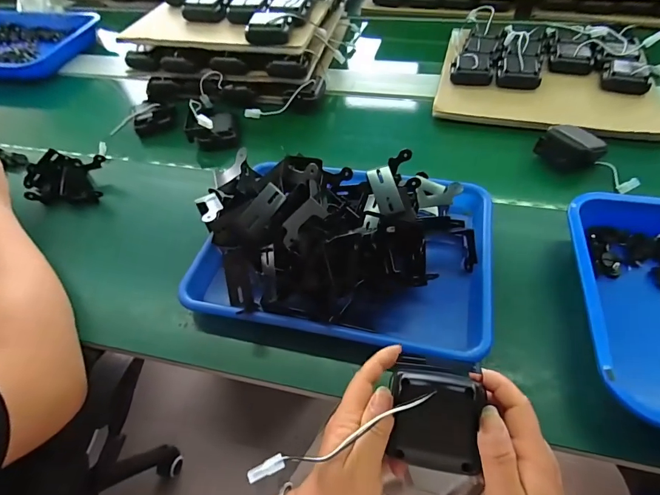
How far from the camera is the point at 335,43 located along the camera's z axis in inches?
32.44

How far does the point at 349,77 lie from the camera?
1.111 meters

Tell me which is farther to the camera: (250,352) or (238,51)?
(238,51)

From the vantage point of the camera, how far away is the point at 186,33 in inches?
28.29

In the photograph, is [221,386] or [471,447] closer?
[471,447]

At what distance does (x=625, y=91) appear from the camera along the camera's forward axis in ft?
2.042

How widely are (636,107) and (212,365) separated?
0.745 m

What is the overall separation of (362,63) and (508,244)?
0.737 metres

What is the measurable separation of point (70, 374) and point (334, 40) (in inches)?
29.88

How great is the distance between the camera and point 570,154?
0.542m

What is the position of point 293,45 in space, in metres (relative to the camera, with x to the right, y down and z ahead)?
(-0.058, -0.327, 0.627)

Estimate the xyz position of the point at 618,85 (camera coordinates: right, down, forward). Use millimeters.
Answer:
(482, -270, 626)

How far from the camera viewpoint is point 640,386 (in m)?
0.393

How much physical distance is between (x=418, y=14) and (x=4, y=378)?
1.028 metres

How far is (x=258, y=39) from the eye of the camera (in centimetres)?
63.2

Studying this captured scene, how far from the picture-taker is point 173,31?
2.384 feet

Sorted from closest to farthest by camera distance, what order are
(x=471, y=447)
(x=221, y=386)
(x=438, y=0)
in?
(x=471, y=447) < (x=438, y=0) < (x=221, y=386)

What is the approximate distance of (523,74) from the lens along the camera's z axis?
2.110 ft

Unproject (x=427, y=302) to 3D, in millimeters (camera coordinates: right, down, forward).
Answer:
(111, 62, 434)

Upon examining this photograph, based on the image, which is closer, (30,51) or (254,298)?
(254,298)

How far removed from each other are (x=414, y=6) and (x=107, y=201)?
2.675 ft

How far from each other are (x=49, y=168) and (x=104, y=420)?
1.337ft

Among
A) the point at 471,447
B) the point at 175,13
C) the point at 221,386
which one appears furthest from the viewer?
the point at 221,386
